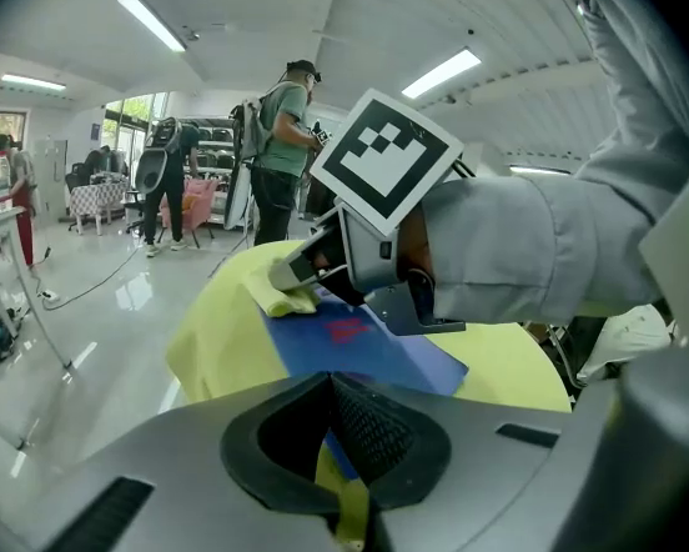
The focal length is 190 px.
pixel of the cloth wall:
no cloth wall visible
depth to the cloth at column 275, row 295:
0.178 m
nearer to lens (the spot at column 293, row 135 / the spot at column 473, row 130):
the spot at column 293, row 135
